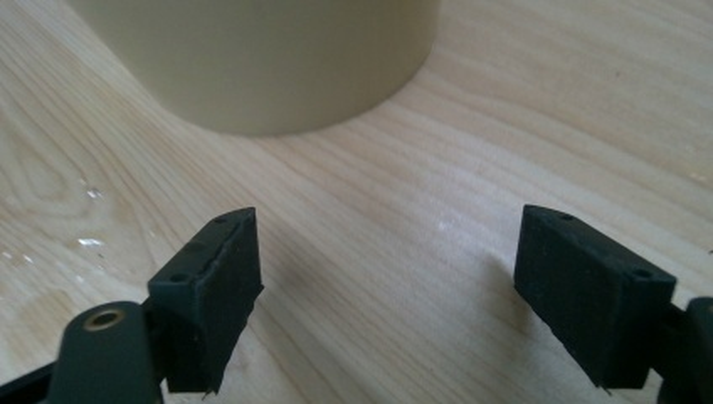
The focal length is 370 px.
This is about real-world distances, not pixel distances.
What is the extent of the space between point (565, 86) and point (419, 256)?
0.091 metres

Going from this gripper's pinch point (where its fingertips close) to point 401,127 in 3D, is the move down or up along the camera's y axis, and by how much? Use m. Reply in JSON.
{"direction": "up", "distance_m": 0.034}

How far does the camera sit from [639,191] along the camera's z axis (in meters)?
0.117

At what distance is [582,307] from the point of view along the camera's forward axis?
0.221ft

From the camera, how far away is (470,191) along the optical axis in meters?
0.119

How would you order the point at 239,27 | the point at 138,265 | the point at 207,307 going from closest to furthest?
the point at 207,307
the point at 239,27
the point at 138,265

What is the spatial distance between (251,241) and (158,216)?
5.5 cm

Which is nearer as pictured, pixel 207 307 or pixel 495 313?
pixel 207 307

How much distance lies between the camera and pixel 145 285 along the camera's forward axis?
0.359 ft

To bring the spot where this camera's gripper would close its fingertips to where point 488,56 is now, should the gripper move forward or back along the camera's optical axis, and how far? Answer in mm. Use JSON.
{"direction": "forward", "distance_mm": 35}

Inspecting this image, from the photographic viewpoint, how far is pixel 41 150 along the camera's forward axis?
0.134 m

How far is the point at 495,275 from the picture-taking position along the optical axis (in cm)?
10.6

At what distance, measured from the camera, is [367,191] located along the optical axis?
121 millimetres

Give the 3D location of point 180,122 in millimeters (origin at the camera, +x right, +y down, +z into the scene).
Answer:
(-66, -30, 138)

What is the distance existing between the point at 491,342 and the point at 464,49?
0.373ft

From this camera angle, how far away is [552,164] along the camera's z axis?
123mm

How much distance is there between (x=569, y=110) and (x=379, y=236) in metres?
0.086

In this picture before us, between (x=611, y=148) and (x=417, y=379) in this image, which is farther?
(x=611, y=148)

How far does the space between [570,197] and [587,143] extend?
24mm

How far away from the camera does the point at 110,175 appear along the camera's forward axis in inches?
5.03

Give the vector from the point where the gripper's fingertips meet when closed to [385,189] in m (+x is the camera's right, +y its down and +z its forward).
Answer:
(0.001, -0.011, 0.008)

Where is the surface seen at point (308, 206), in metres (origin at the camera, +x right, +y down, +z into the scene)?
(-0.015, 0.001, 0.119)

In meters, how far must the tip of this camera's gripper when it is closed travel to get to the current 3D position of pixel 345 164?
0.027

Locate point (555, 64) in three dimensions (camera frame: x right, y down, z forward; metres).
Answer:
(0.079, -0.054, 0.144)

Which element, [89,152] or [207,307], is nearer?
[207,307]

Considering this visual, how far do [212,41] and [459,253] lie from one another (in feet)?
0.296

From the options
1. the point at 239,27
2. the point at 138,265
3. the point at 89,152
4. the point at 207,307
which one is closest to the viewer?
the point at 207,307
